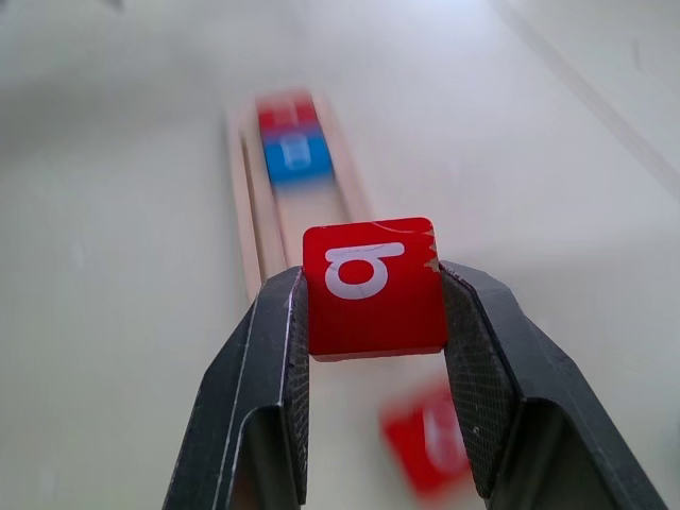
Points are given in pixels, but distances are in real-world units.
What distance is there between the point at (x=488, y=281) and the point at (x=333, y=281)?
3.7 centimetres
What's the spatial distance between the point at (x=376, y=440) and the point at (x=319, y=131)?
15.1 centimetres
Estimate the distance from the camera to the point at (x=333, y=281).
10.2 centimetres
Distance of the point at (x=488, y=281) from the lens?
8.2 centimetres
